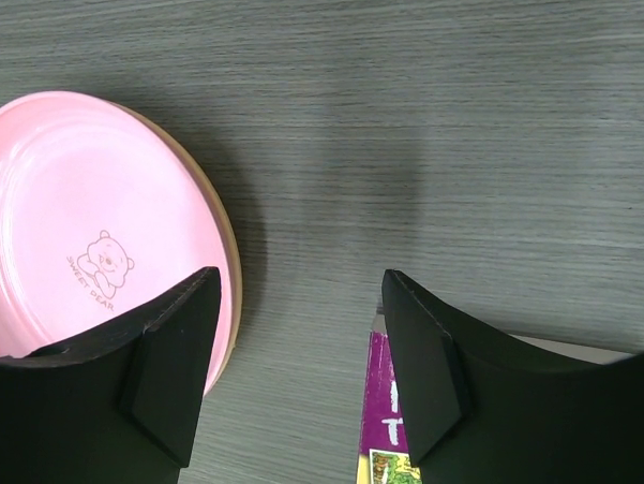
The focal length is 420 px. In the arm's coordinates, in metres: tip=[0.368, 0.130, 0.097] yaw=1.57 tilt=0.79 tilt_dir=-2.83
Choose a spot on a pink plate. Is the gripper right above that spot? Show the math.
Pink plate: pixel (89, 215)
Where the gripper would land: (345, 241)
Offset right in the image ≈ -0.152 m
Offset up in the image ≈ 0.010 m
Image right, in the arm's axes = (cos(yaw), sin(yaw)) = (cos(1.57), sin(1.57)) = (0.001, 1.000)
Image up, in the arm's axes = (-sin(yaw), cos(yaw)) = (-1.000, 0.001)
Move = offset right × image right + offset up × image up = -0.152 × (0.001, 1.000) + 0.010 × (-1.000, 0.001) = (-0.010, -0.152) m
Goal = tip + move = (0.368, 0.130) + (-0.010, -0.152) = (0.358, -0.022) m
Distance to move = √((-0.010)² + (-0.152)²) = 0.152 m
Lined up (within 0.02 m)? 0.152 ≥ 0.02, so no
